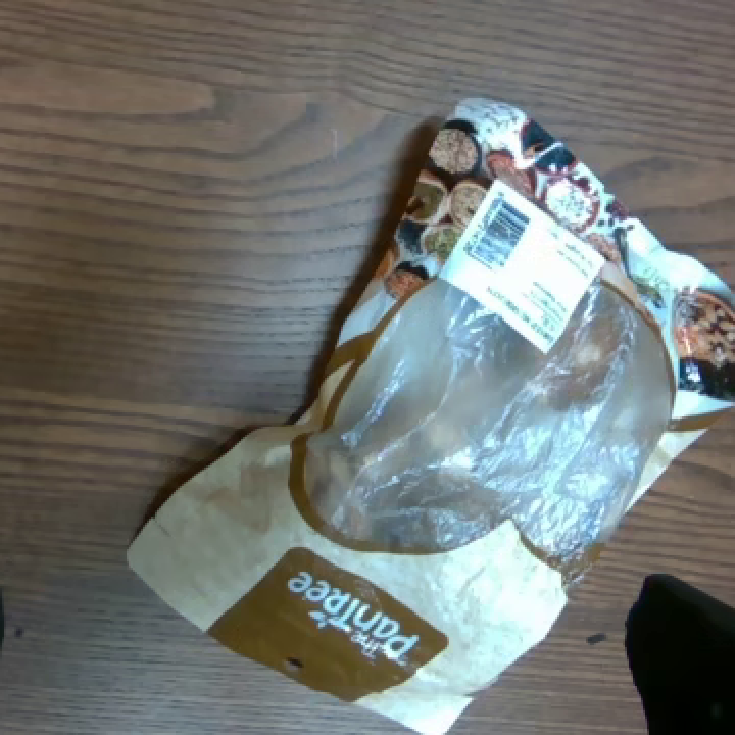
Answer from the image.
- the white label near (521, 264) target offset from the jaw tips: 69 mm to the right, 8 mm up, 138 mm forward
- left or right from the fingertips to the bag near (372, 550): right
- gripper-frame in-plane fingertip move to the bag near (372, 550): 22 mm to the right, 79 mm down
